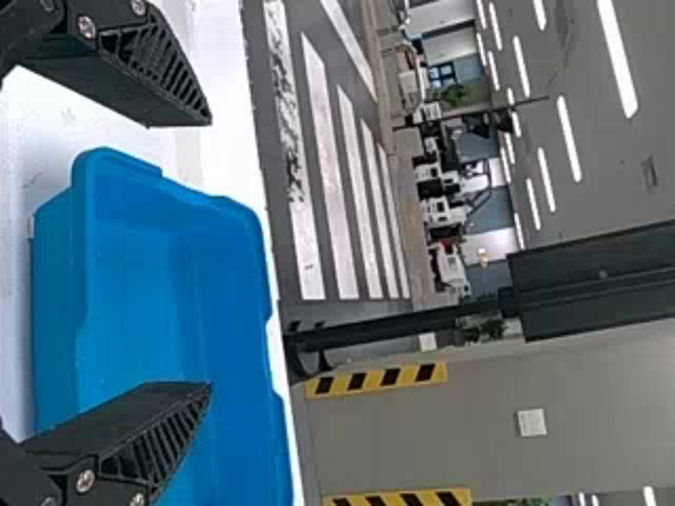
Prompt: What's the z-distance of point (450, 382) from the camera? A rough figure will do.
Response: 8 feet.

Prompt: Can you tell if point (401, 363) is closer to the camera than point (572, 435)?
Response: No.

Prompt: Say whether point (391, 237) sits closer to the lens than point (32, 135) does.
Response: No.

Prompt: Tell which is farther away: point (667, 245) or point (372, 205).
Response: Point (372, 205).

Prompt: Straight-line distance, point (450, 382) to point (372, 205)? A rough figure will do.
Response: 10 feet.

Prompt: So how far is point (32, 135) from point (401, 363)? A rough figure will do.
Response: 8 feet.

